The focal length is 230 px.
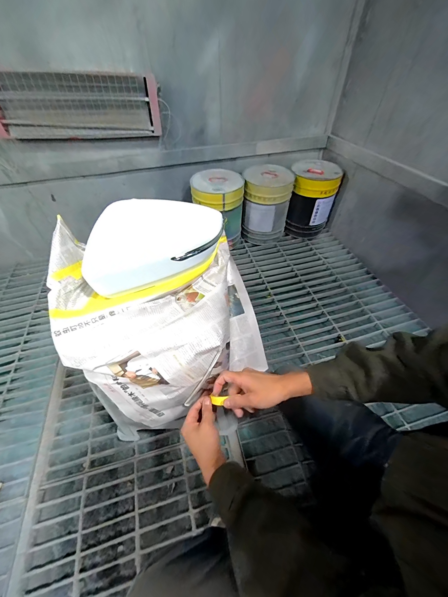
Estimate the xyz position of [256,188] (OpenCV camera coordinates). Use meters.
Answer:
(0.155, -0.521, 1.097)

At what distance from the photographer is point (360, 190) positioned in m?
1.14

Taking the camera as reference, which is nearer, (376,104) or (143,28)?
(143,28)

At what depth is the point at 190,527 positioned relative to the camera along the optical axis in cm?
59.3

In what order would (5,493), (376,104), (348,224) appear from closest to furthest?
1. (5,493)
2. (376,104)
3. (348,224)

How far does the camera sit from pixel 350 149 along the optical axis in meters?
1.08

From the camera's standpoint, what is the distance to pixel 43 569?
0.55 meters

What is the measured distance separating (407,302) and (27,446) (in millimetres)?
1487

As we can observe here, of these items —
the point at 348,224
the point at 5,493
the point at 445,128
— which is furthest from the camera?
the point at 348,224

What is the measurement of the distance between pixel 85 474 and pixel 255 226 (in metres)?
1.20

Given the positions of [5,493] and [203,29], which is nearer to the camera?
[5,493]

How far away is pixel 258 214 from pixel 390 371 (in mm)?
994

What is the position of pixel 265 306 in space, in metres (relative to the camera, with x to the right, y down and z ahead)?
(0.193, 0.035, 1.069)

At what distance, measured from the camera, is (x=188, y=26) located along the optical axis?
825mm

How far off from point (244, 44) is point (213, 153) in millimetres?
374

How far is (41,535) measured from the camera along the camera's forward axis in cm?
58.4

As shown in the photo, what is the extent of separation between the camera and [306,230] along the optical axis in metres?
1.30

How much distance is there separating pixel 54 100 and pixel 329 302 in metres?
1.33

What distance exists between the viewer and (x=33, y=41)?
2.501 feet

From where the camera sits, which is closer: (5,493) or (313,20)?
(5,493)

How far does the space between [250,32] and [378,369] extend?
1.17 metres

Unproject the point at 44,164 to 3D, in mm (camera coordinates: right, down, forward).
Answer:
(-757, -568, 982)

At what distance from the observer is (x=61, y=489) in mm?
651
